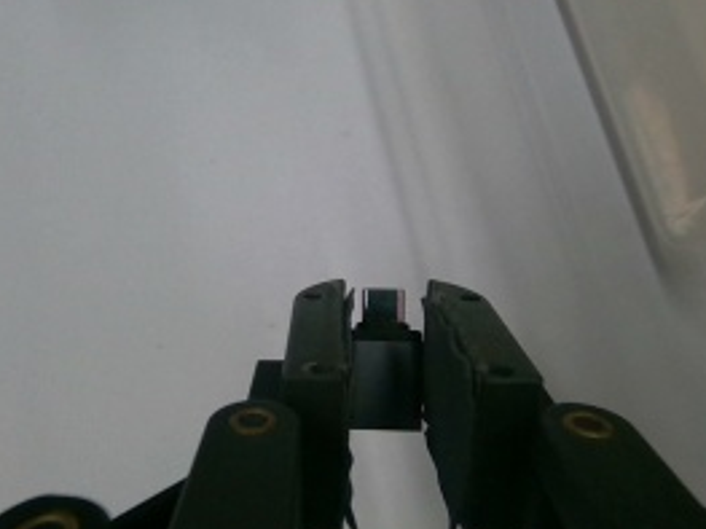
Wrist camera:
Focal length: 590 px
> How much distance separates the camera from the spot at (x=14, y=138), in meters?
about 0.170 meters
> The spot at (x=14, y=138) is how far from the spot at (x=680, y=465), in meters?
about 0.204 meters
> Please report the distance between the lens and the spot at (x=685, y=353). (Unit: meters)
about 0.155 meters
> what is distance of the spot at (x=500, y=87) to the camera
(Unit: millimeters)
about 176 millimeters
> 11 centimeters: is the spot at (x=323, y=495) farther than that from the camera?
no
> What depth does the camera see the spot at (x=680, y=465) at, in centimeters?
about 14.7 centimeters
